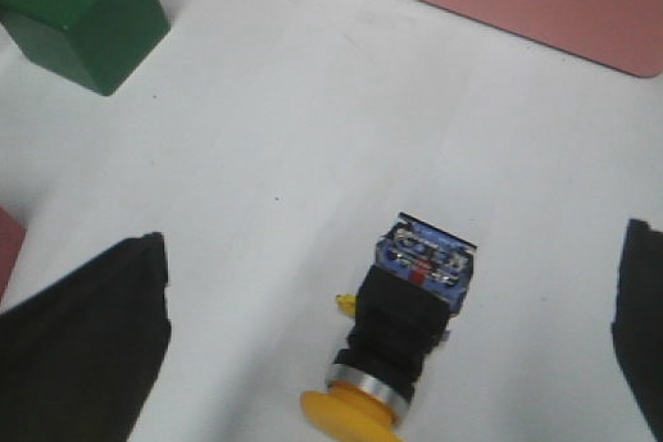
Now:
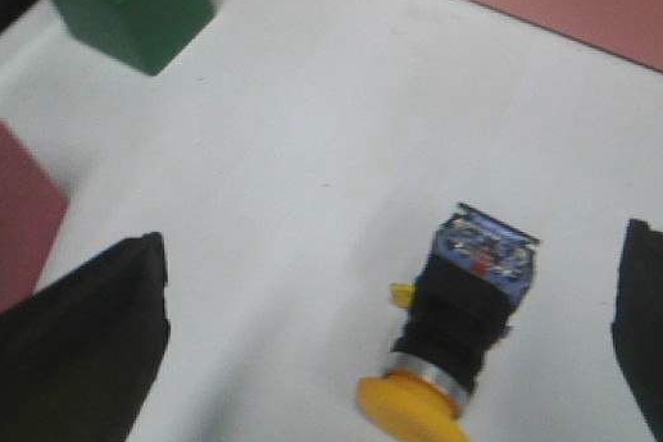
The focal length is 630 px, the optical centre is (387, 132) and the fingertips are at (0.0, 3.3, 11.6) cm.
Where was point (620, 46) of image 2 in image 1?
[568, 43]
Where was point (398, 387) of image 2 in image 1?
[337, 400]
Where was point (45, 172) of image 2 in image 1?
[1, 202]
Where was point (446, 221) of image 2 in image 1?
[388, 231]
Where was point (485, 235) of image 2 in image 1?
[424, 243]
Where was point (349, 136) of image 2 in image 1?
[300, 148]
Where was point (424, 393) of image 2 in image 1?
[363, 403]
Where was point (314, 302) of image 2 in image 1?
[265, 317]
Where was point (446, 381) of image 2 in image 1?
[384, 390]
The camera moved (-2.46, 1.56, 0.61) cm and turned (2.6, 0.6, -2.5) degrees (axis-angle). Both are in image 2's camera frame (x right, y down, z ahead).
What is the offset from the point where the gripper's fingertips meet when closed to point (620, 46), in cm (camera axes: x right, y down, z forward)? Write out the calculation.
Match in image 1: (568, 43)
Lens distortion: small
Corrected for the turn = (568, 43) rotated by (-2.6, -0.6, 2.5) degrees = (563, 80)
Shift in x = 563 - 620 = -57 px
Pixels from centre = 563 - 387 = 176 px
Depth = (focal length * move right - pixels from centre * move ahead) / shift = (630 * (-2.46) - 176 * 0.61) / (-57) = (-1549.8 - 107.36) / (-57) = -1657.16 / (-57) = 29.1 cm
Right of the camera ~ 10.6 cm
Down from the camera ~ -3.9 cm
Offset = (right, down, depth) - fingertips = (10.6, -3.9, 29.1) - (0.0, 3.3, 11.6) = (10.6, -7.2, 17.5) cm
Between the fingers? no
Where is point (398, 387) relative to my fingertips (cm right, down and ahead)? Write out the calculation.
Match in image 1: (337, 400)
Lens distortion: small
Corrected for the turn = (337, 400) rotated by (-2.6, -0.6, 2.5) degrees = (317, 432)
Shift in x = 317 - 398 = -81 px
Pixels from centre = 317 - 387 = -70 px
Depth = (focal length * move right - pixels from centre * move ahead) / shift = (630 * (-2.46) - (-70) * 0.61) / (-81) = (-1549.8 - (-42.7)) / (-81) = -1507.1 / (-81) = 18.6 cm
Right of the camera = (x - centre x) * depth / focal length = (398 - 387) * 18.6 / 630 = 0.3 cm
Down from the camera = (y - centre y) * depth / focal length = (387 - 132) * 18.6 / 630 = 7.5 cm
Offset = (right, down, depth) - fingertips = (0.3, 7.5, 18.6) - (0.0, 3.3, 11.6) = (0.3, 4.2, 7.0) cm
Between the fingers? no
